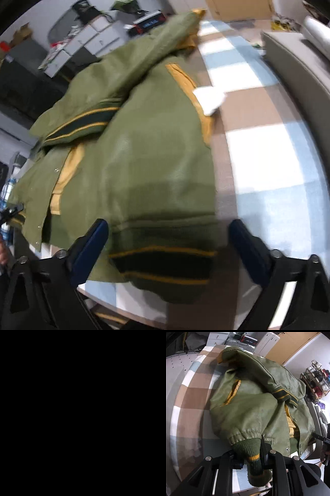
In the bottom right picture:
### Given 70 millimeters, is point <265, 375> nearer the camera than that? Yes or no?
no

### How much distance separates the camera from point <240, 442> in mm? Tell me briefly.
The camera is 83 millimeters from point <240, 442>.

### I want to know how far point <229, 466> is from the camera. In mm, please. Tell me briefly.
Approximately 57 millimeters.

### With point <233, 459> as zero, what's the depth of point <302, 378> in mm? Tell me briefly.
Looks like 1129 millimeters.

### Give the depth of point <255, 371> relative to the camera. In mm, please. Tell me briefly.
Estimated at 176 millimeters.

